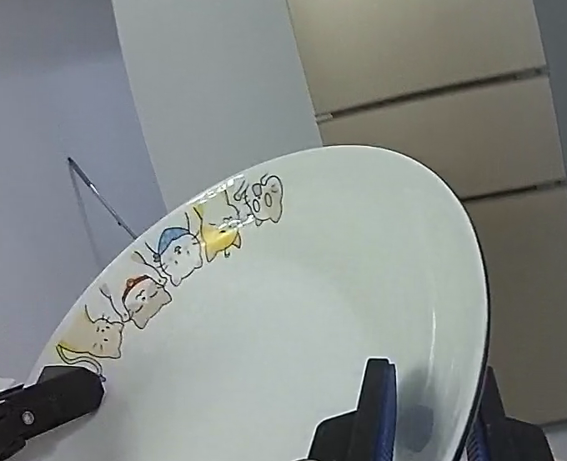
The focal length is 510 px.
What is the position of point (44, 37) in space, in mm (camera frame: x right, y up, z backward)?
(-1611, 1200, -2893)

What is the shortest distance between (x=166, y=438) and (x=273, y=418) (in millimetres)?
50

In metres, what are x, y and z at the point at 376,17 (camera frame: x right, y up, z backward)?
(0.175, 0.446, -0.998)

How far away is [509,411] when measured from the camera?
1.202 m

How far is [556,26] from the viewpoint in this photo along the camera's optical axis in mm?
1276

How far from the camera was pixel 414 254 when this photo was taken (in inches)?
6.13

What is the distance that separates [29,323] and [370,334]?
2961 millimetres

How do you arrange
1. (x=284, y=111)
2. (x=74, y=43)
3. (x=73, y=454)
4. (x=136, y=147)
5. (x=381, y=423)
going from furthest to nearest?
(x=136, y=147)
(x=74, y=43)
(x=284, y=111)
(x=73, y=454)
(x=381, y=423)

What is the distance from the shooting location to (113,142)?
3406 millimetres

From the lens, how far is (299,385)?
0.545 feet

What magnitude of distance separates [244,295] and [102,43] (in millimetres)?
3635

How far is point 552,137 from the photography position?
3.075ft

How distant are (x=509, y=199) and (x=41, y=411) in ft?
3.359

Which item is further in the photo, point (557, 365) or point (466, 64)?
point (557, 365)

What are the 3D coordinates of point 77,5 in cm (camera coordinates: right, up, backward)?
(-150.7, 150.6, -310.9)

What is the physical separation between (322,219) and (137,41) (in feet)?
6.212

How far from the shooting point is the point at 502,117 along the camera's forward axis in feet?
3.167

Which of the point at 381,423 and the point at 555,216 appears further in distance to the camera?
the point at 555,216

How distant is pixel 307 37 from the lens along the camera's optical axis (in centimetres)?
107.4

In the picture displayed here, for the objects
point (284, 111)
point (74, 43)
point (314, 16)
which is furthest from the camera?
point (74, 43)

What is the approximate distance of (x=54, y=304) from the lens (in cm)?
284.9

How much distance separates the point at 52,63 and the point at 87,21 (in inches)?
17.98
